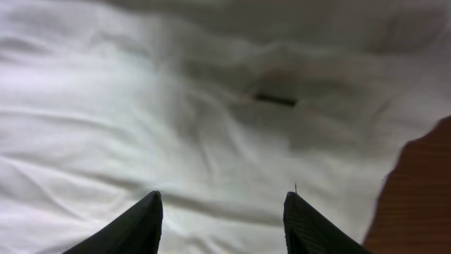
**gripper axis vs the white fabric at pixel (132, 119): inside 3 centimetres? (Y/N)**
N

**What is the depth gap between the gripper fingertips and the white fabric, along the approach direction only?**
Still 3.8 centimetres.

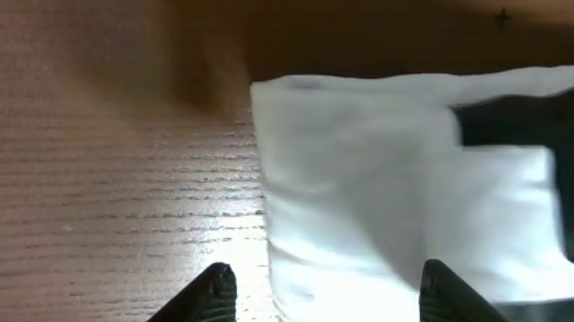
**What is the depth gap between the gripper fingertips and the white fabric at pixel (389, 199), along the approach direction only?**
Still 4.5 centimetres.

